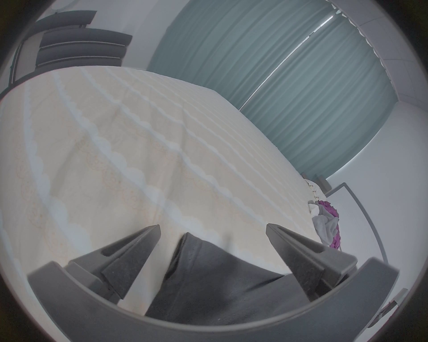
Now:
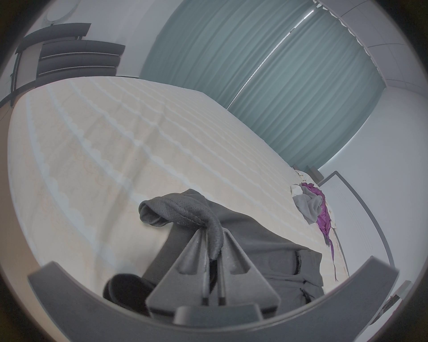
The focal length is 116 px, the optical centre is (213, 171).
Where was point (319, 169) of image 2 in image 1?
[327, 179]
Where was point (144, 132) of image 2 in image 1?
[163, 166]
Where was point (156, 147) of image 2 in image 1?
[187, 196]
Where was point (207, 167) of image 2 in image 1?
[251, 212]
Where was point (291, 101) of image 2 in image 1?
[306, 107]
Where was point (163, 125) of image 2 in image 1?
[188, 146]
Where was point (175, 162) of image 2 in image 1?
[219, 220]
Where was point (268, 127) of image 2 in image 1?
[281, 133]
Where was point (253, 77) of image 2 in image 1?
[269, 79]
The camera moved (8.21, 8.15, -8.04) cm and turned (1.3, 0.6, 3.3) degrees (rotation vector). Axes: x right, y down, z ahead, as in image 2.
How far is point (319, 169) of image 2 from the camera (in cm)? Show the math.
Same point in image 1: (327, 179)
Lens distortion: too large to triangulate
Estimated depth ≈ 145.8 cm
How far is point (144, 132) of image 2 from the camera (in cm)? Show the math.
Same point in image 1: (163, 166)
Lens distortion: too large to triangulate
Estimated depth ≈ 21.3 cm
